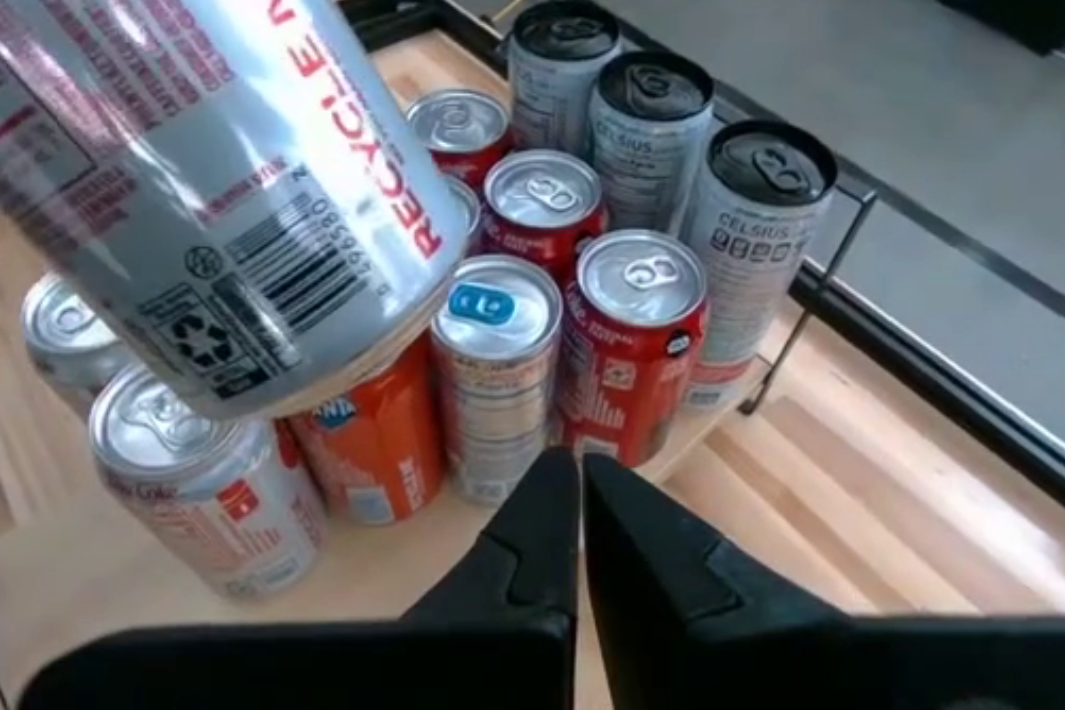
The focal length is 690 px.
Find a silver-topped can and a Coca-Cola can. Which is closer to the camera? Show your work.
Silver-topped can: at (496, 324), depth: about 26.2 cm
Coca-Cola can: at (543, 188), depth: about 32.3 cm
Depths: 26.2 < 32.3
Answer: silver-topped can
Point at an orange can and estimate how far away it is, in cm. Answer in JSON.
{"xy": [368, 434], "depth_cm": 27.4}
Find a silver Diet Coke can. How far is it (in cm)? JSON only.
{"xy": [164, 113], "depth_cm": 9.8}
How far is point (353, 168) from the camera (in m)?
0.115
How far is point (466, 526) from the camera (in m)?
0.352
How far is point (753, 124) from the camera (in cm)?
30.0
